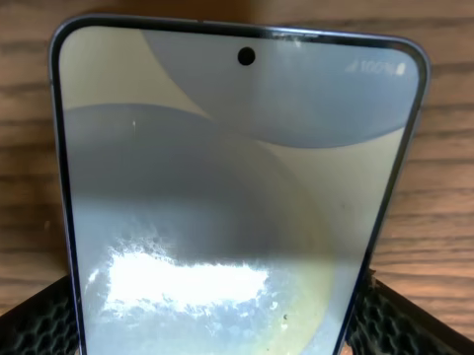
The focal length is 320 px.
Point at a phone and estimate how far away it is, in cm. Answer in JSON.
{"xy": [236, 124], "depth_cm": 7.0}
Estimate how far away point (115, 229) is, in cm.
7.8
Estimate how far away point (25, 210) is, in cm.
8.3
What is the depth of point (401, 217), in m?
0.09
